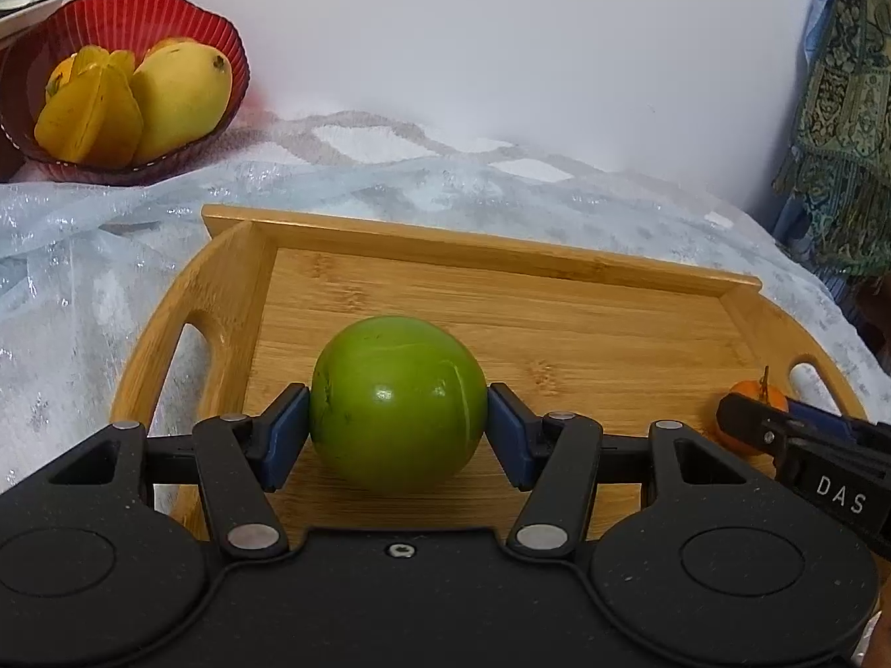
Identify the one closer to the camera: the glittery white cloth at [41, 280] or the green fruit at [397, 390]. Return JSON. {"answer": "green fruit"}
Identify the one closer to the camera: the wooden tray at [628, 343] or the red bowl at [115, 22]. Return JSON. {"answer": "wooden tray"}
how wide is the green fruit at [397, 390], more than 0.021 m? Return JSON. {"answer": true}
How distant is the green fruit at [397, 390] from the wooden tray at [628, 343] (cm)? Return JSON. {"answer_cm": 17.7}
